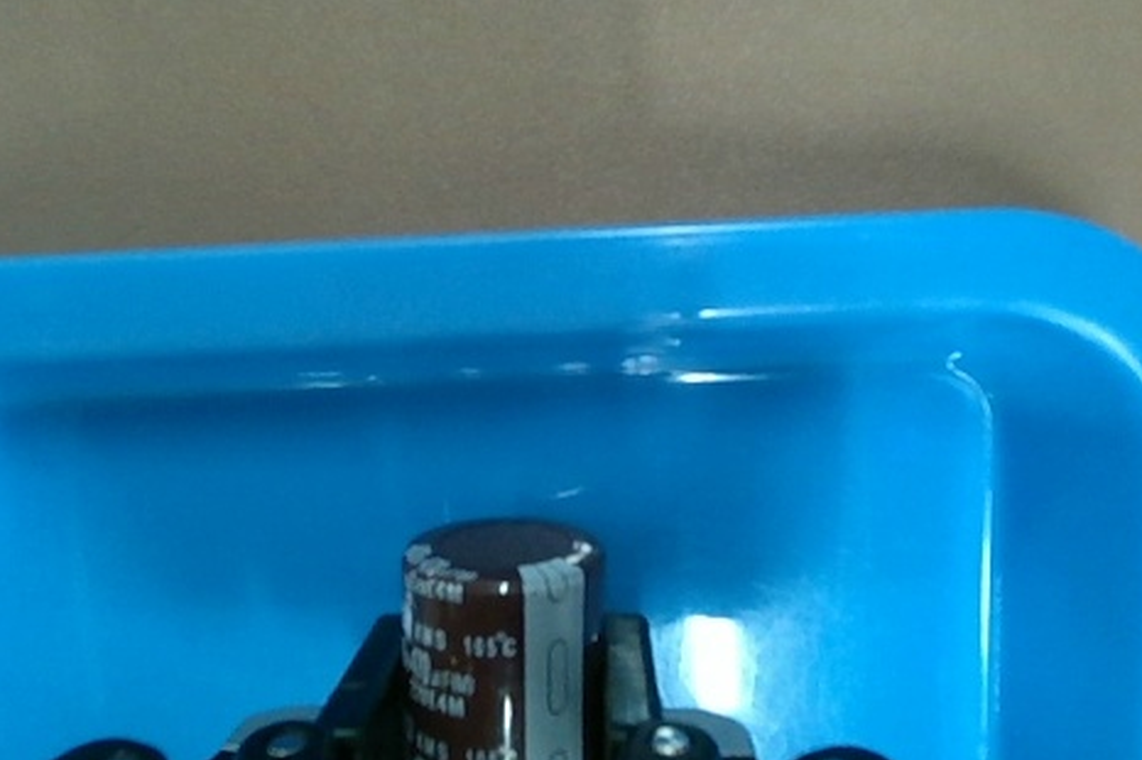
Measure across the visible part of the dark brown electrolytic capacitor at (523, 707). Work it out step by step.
Actual size: about 2.6 cm
Opposite edges: (408, 707), (594, 707)
Size in the image = 594 - 408 = 186 px
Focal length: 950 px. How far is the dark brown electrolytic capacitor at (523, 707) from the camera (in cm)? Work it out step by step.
Depth = focal length * actual size / size in the image = 950 * 2.6 / 186 = 13.3 cm
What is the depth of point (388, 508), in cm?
15.8
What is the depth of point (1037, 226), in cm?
12.0
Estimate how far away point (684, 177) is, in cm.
15.2
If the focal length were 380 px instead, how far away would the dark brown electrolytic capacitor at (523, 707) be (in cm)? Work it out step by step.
Depth = focal length * actual size / size in the image = 380 * 2.6 / 186 = 5.3 cm
